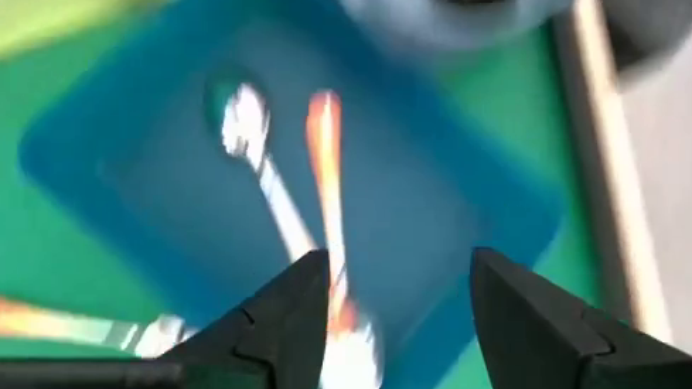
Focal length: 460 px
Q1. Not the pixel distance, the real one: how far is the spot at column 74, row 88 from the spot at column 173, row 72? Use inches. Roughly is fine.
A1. 3 inches

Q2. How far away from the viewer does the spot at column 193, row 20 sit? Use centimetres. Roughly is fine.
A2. 28 centimetres

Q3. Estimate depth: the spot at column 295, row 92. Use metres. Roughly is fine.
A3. 0.33 metres

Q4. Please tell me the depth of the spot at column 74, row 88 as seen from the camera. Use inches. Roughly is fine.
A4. 9 inches

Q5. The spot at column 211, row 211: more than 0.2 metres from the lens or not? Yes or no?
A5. Yes

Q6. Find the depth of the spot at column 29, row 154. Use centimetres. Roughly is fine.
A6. 24 centimetres

